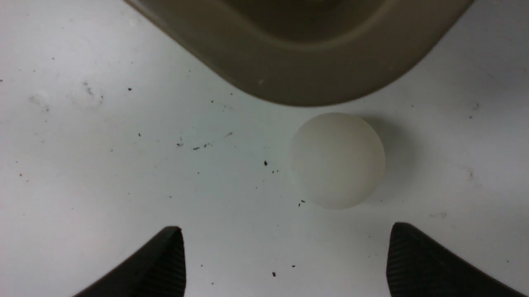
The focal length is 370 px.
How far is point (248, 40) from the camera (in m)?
0.09
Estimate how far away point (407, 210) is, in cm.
18.0
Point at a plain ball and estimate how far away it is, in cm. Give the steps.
Pixel: (337, 149)
Edge pixels: (337, 113), (337, 208)
Size in pixels = 208 − 113 = 95 px
Physical size ≈ 4.2 cm
Depth = focal length × physical size / size in pixels = 370 × 4.2 / 95 = 16.4 cm
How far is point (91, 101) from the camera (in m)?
0.19
